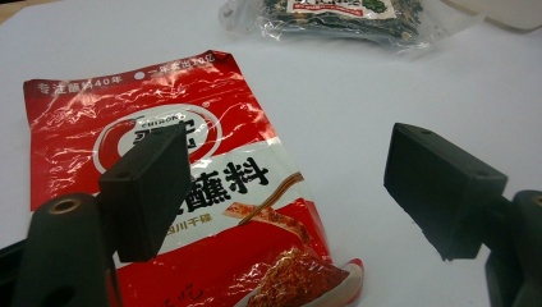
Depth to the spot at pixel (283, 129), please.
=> About 215 millimeters
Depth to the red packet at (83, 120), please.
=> About 195 millimeters
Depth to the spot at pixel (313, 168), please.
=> About 193 millimeters
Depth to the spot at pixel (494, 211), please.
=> About 72 millimeters
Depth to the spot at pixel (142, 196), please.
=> About 73 millimeters
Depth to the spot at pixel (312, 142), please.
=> About 208 millimeters
